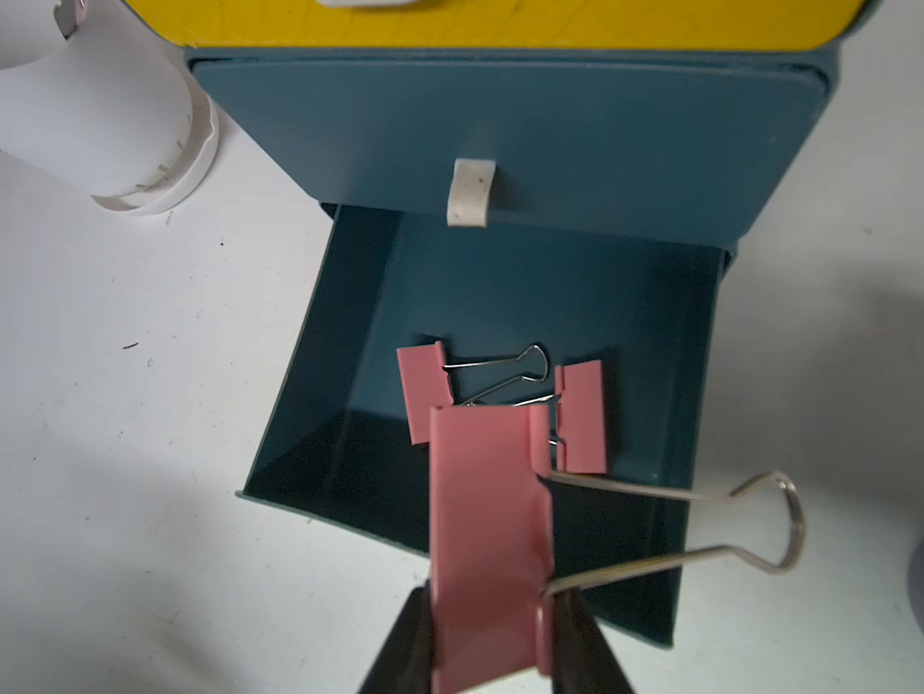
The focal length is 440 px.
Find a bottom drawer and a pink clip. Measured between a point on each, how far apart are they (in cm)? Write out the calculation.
Bottom drawer: at (495, 289), depth ~ 25.6 cm
Pink clip: at (490, 508), depth ~ 8.8 cm
Gap in the image plane ~ 6.6 cm
Depth gap = 25.6 - 8.8 = 16.8 cm
Total distance = sqrt(gap in the image plane**2 + depth gap**2) = sqrt(6.6**2 + 16.8**2) = 18.0 cm
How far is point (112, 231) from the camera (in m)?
0.348
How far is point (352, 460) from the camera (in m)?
0.251
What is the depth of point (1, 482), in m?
0.307
